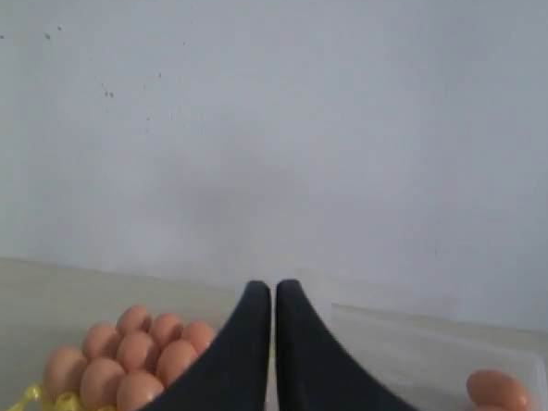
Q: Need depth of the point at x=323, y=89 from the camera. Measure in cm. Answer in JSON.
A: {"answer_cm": 60.7}
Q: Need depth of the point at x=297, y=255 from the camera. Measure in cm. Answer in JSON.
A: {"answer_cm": 70.6}
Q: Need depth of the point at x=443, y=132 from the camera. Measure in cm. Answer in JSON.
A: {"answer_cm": 58.1}
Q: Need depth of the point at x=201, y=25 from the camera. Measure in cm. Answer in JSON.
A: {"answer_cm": 62.9}
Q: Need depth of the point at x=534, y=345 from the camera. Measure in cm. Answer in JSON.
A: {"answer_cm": 61.1}
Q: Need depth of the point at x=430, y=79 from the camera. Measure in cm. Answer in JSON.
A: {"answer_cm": 56.4}
